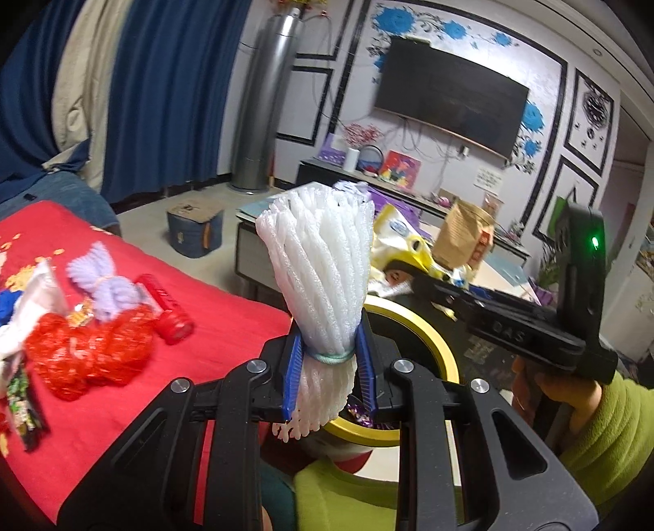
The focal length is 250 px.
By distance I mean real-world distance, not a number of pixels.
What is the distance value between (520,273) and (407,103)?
60.41 inches

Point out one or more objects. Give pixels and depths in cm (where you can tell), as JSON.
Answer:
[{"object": "green sleeve", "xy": [605, 441]}, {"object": "white foam net sleeve", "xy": [319, 262]}, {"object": "yellow-rimmed bin", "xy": [433, 339], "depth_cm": 38.9}]

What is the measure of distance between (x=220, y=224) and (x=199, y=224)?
0.178 meters

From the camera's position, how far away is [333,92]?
6.395 feet

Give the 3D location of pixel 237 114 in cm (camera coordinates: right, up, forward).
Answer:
(-86.7, 140.0, 203.0)

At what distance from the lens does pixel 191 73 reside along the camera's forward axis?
4.325ft

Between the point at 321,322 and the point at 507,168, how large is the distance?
2.273 metres

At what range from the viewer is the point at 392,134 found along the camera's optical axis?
75.24 inches

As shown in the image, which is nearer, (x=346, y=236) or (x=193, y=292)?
(x=346, y=236)

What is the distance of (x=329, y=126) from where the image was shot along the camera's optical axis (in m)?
2.112

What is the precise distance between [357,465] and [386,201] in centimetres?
105.7

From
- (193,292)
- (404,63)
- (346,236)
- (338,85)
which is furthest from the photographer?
(338,85)

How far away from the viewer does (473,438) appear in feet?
0.151

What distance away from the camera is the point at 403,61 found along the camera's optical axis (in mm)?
1533

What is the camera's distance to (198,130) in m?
1.708

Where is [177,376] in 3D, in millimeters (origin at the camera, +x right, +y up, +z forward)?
(-124, -97, 165)

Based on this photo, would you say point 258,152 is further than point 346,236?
Yes

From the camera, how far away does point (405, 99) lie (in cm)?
168.3
